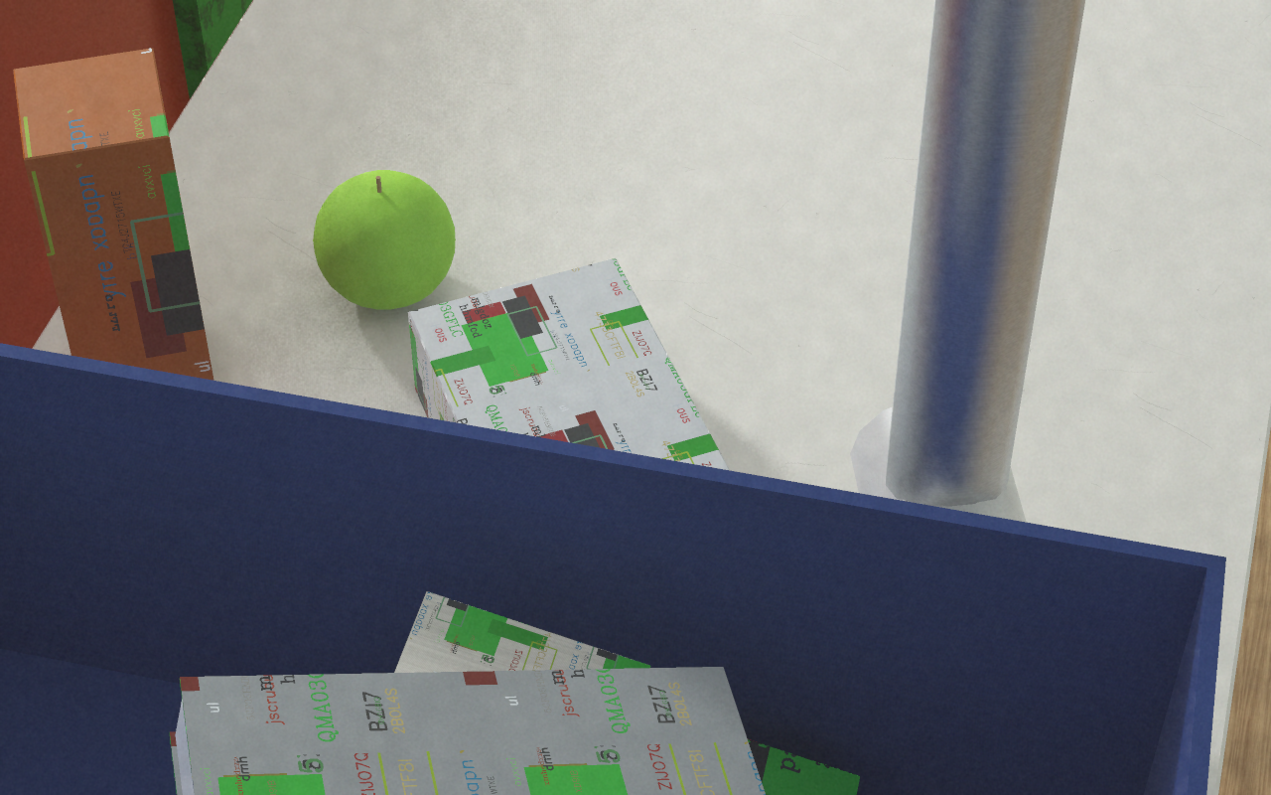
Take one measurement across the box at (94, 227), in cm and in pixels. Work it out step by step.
Physical size ≈ 6.8 cm
Endpoints: (43, 237), (182, 212)
Size in pixels = √((182 − 43)² + (237 − 212)²) = 141 px
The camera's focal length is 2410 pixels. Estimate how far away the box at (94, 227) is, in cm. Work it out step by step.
Depth = focal length × physical size / size in pixels = 2410 × 6.8 / 141 = 116.2 cm
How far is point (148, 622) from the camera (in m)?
1.133
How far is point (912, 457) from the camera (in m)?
1.071
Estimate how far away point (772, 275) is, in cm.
136.3
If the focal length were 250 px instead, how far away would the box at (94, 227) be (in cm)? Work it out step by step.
Depth = focal length × physical size / size in pixels = 250 × 6.8 / 141 = 12.1 cm
